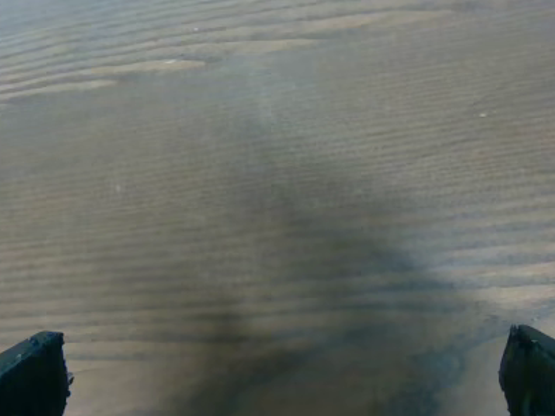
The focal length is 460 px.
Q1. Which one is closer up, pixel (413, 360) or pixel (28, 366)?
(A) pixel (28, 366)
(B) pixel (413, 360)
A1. (A) pixel (28, 366)

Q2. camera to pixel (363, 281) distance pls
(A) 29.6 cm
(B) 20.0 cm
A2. (B) 20.0 cm

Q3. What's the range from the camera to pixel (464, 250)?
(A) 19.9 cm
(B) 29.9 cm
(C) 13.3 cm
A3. (A) 19.9 cm

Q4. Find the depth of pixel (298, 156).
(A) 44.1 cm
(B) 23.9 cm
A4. (B) 23.9 cm

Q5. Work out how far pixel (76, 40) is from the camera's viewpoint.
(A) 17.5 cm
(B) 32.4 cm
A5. (B) 32.4 cm

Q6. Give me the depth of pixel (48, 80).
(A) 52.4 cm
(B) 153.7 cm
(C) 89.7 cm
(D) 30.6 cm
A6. (D) 30.6 cm

